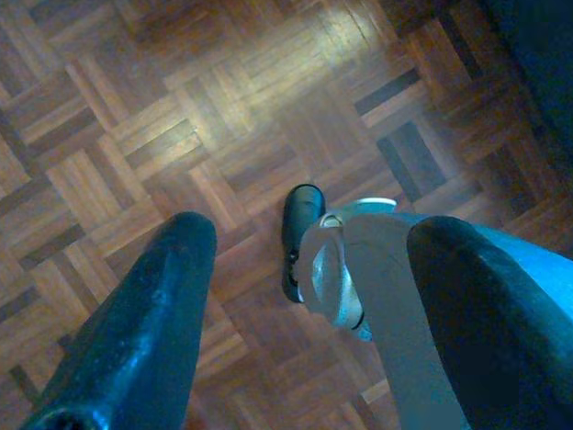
I need the actual distance from the spot at <230, 394> to the spot at <323, 12>, not the on-screen one. A rough figure will do. Say it as you would aloud.
Answer:
Sixty-nine centimetres.
Is the separation between the spot at <151, 55> and the camera under 30 centimetres? Return a boolean.
Answer:
False
Let me know whether the spot at <373, 398> is farther from the camera than 100 centimetres. Return a boolean.
Answer:
False
How far does the spot at <230, 394> lie from the point of view of this shot? A rough figure will do. Say it as you would aloud.
Answer:
Sixty-eight centimetres.
